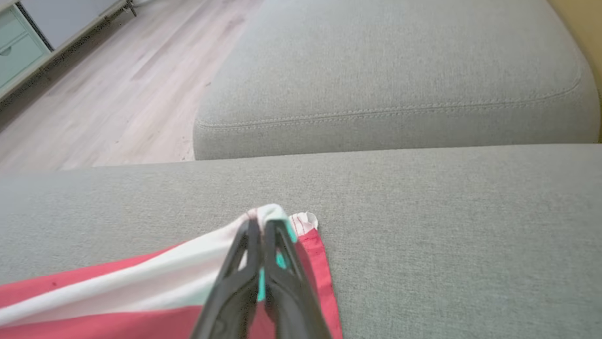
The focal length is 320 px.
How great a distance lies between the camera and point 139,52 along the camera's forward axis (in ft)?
6.45

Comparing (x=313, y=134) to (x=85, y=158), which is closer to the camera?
(x=313, y=134)

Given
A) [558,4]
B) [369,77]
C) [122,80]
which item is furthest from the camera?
[122,80]

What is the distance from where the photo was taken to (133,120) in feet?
4.40

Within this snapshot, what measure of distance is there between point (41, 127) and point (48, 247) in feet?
5.52

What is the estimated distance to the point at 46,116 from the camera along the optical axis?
5.343 feet

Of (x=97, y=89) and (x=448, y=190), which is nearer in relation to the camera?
(x=448, y=190)

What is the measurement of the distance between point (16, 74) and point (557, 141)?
244.3 centimetres

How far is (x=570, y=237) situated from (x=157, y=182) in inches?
14.57

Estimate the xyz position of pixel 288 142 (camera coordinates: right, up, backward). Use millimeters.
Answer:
(-19, 38, -472)

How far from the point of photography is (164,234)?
0.929 feet

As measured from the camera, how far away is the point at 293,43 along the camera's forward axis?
56.1cm

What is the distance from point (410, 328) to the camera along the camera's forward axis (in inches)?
7.47

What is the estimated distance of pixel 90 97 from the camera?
5.434 feet

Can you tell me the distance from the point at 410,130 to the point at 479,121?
0.07 m

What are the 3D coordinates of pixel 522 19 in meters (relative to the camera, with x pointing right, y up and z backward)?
(0.295, 0.200, -0.481)

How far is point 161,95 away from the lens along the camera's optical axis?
1443 mm

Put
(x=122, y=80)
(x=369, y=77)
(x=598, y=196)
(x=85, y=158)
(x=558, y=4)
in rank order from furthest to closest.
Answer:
(x=122, y=80) → (x=85, y=158) → (x=558, y=4) → (x=369, y=77) → (x=598, y=196)

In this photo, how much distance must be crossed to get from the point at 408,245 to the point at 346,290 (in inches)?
2.19

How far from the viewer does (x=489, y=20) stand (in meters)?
0.49

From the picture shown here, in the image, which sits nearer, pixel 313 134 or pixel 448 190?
pixel 448 190

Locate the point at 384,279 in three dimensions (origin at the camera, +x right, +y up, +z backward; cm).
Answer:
(5.5, -7.3, -21.5)

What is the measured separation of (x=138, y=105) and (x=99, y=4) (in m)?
1.48
